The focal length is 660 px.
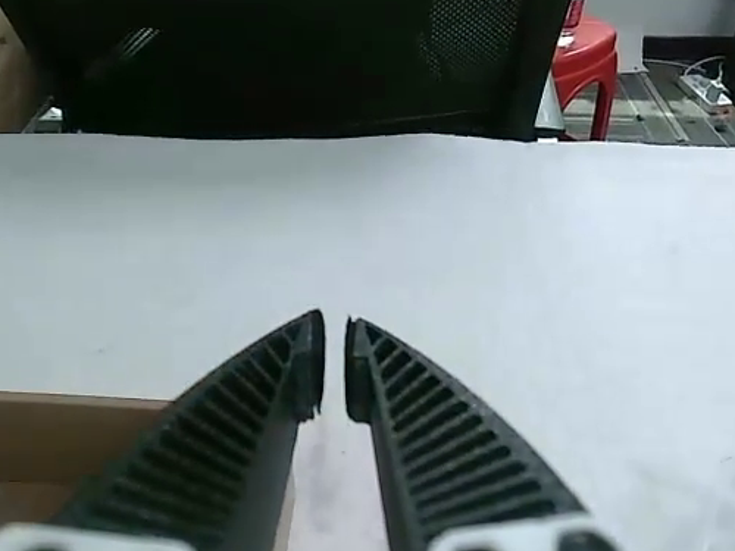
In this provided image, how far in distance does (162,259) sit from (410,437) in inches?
11.21

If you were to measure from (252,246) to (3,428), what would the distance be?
6.64 inches

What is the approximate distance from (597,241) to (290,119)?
0.299 metres

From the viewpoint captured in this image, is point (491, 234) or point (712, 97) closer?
point (491, 234)

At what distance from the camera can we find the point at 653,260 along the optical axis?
14.23 inches

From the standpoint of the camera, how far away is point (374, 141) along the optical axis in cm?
45.5

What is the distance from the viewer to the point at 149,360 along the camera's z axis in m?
0.308

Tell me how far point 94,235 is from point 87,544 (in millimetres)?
327

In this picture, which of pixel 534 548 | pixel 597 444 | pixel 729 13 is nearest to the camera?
pixel 534 548

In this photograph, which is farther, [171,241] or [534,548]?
[171,241]

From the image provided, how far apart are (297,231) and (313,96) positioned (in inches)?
8.26

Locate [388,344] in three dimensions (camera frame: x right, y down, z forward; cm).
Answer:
(0.4, 1.4, 13.3)

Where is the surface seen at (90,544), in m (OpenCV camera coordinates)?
(-0.032, 0.031, 0.078)

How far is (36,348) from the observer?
313 mm

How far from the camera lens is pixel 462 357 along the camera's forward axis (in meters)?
0.309

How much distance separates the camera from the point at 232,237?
0.377 meters

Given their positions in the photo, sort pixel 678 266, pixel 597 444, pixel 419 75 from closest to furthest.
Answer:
pixel 597 444 → pixel 678 266 → pixel 419 75

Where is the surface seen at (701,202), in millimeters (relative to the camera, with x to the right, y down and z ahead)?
(204, -45, 403)

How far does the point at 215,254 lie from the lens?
0.364m

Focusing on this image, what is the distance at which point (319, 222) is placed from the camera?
38.7 centimetres

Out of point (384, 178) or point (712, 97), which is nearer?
point (384, 178)

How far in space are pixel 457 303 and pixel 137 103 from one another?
37.1 centimetres

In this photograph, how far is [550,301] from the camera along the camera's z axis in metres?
0.337
